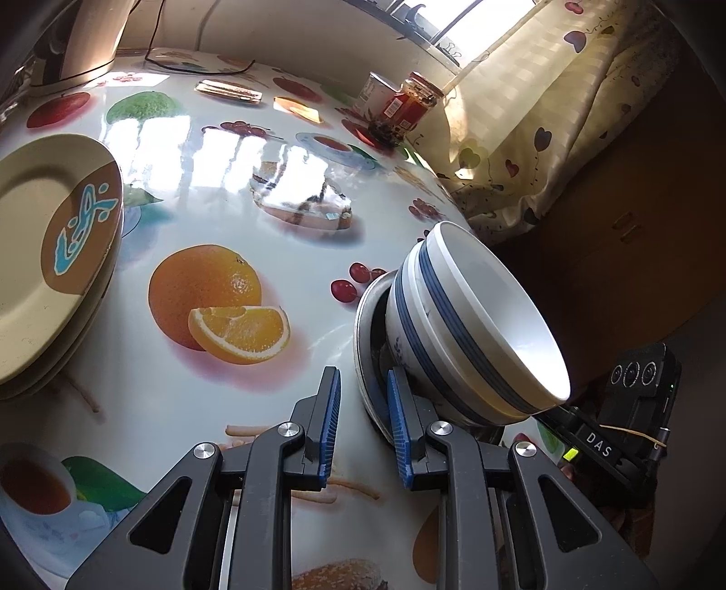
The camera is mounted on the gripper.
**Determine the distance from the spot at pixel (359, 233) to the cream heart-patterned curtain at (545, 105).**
641 mm

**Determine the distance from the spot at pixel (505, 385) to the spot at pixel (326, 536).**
110 mm

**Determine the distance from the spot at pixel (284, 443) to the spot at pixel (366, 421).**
85 mm

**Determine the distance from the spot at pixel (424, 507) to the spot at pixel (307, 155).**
318 mm

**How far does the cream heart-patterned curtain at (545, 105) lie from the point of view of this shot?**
428 mm

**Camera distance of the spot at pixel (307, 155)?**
256 mm

